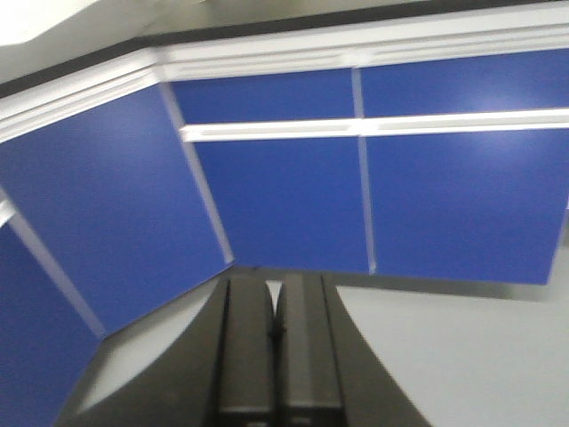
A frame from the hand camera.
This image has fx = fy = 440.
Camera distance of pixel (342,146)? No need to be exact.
35 inches
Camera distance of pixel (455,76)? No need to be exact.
29 inches
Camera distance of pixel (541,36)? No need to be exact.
26 inches
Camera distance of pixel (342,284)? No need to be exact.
47 inches
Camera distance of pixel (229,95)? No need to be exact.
35 inches
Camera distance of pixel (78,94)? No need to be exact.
33 inches
